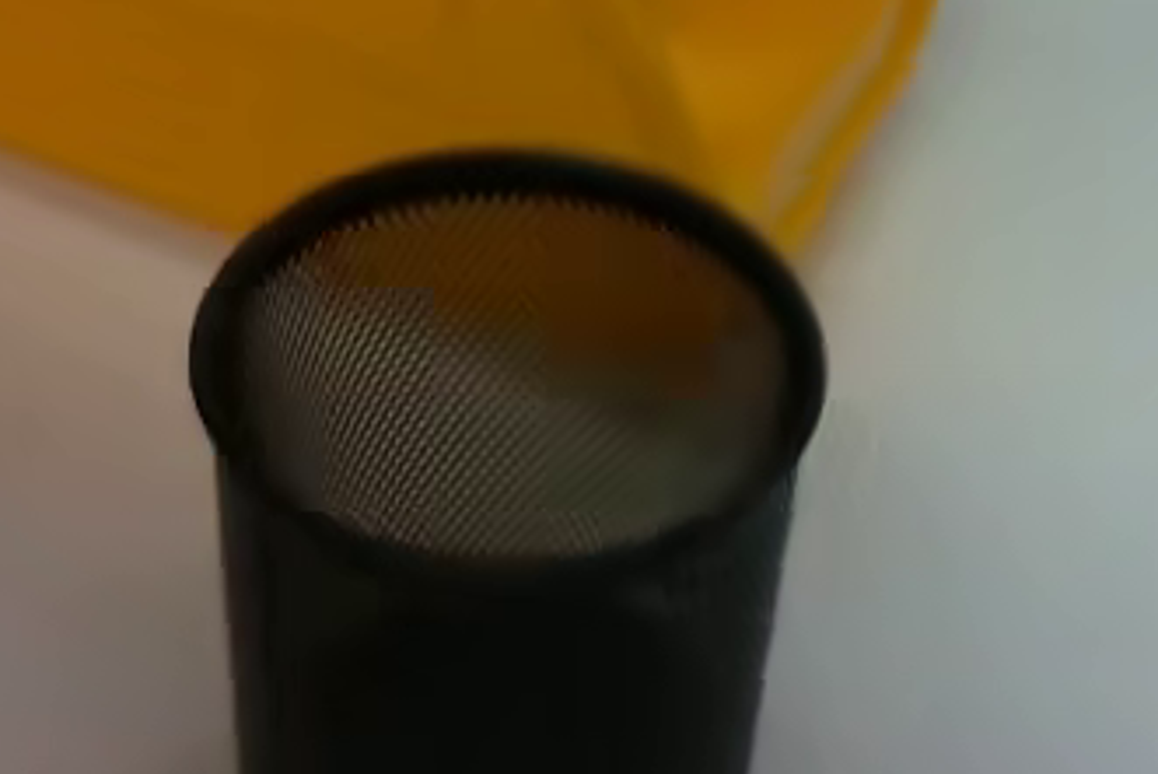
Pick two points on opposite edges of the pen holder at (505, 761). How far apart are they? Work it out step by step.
Physical span ~ 7.3 cm
Edges: (225, 584), (778, 584)
Span in pixels = 778 - 225 = 553 px
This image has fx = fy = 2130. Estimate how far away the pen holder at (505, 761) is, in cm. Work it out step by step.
Distance = focal length * physical span / span in pixels = 2130 * 7.3 / 553 = 28.1 cm
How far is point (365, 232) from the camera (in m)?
0.311
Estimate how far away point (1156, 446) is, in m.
0.436
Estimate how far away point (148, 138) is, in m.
0.433
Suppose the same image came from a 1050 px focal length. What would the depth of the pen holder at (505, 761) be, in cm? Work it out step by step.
Distance = focal length * physical span / span in pixels = 1050 * 7.3 / 553 = 13.9 cm
